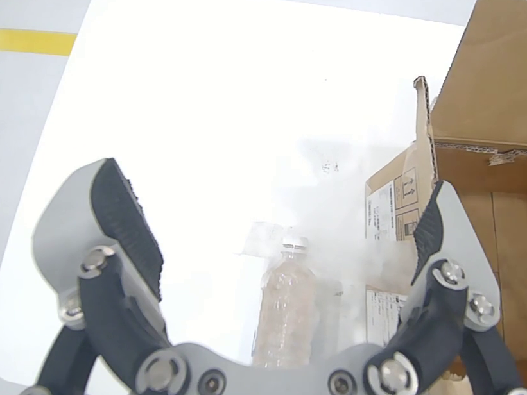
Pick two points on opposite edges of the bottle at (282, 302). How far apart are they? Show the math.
True span: about 6.4 cm
Edges: (262, 299), (314, 307)
Apparent span = sqrt((314 - 262)^2 + (307 - 299)^2) = 53 px
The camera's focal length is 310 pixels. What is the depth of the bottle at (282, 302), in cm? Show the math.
Distance from the camera = focal length * true span / apparent span = 310 * 6.4 / 53 = 37.4 cm
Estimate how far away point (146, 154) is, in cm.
42.1
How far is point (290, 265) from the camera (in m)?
0.390
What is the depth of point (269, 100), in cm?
45.3
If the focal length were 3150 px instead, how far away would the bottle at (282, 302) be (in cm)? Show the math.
Distance from the camera = focal length * true span / apparent span = 3150 * 6.4 / 53 = 380.4 cm
